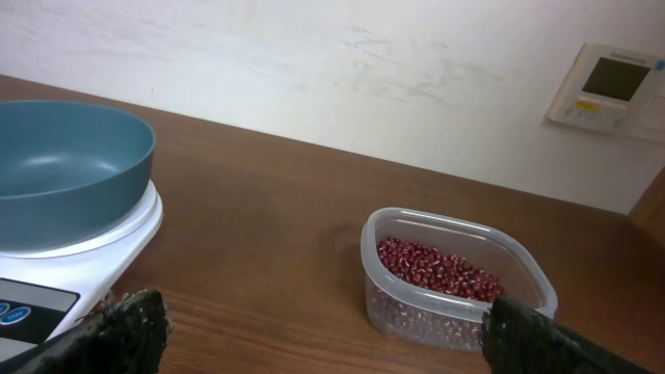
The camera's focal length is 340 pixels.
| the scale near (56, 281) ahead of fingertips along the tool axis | 5 in |
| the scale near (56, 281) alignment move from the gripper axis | left: 8 in, then down: 4 in |
